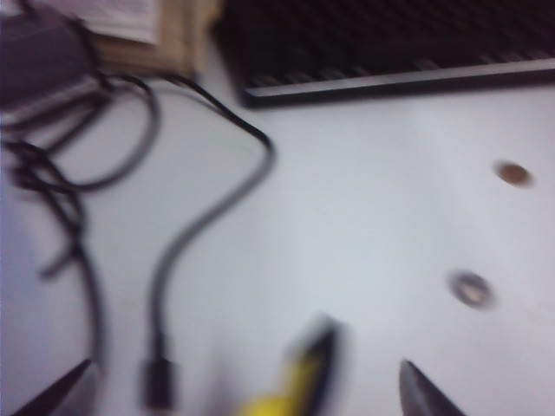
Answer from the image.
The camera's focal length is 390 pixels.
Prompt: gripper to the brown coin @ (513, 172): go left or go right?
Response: Right for the brown coin @ (513, 172).

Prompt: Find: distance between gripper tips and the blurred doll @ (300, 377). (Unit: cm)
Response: About 1.3 cm straight-line.

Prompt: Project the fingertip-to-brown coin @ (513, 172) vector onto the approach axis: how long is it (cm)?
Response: Around 15.9 cm forward.

